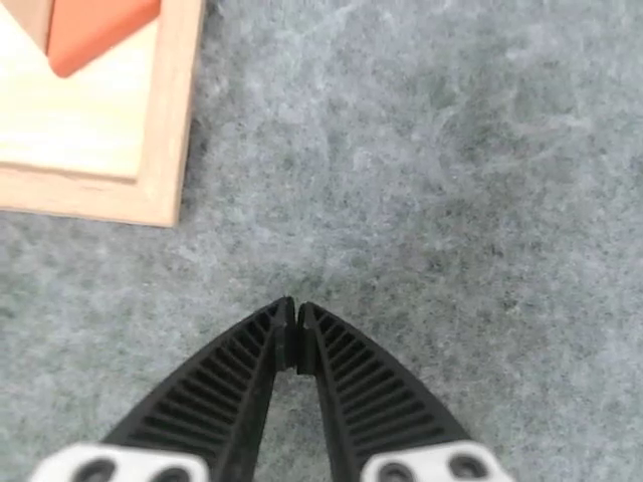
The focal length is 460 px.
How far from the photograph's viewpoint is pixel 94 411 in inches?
5.02

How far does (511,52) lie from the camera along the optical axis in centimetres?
15.5

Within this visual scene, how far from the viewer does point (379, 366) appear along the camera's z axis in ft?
0.334

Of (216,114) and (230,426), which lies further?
(216,114)

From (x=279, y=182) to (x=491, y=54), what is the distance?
84 millimetres

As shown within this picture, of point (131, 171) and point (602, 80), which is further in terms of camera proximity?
point (602, 80)

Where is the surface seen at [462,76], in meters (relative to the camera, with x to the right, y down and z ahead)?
(0.048, -0.053, 0.151)

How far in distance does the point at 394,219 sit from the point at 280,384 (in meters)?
0.062

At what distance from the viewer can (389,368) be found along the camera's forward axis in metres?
0.099

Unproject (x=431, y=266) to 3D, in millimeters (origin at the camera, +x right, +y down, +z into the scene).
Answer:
(37, 10, 147)

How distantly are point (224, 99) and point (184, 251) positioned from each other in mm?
47

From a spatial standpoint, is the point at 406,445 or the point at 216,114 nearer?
the point at 406,445

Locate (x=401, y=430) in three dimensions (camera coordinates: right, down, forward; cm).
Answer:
(1.5, 3.5, 8.4)

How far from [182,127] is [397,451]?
9.8 centimetres

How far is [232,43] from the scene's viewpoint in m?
0.138

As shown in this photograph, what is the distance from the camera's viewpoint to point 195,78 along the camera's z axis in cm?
13.4

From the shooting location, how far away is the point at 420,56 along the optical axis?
0.149 meters

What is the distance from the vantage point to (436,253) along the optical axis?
0.147 meters

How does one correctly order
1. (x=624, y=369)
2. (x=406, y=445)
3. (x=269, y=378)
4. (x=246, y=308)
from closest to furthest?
(x=406, y=445)
(x=269, y=378)
(x=246, y=308)
(x=624, y=369)

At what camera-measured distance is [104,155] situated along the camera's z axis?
0.128 meters

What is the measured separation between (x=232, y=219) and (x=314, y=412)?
6.3 centimetres

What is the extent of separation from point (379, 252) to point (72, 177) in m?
0.091

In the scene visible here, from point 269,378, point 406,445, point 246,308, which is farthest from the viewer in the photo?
point 246,308
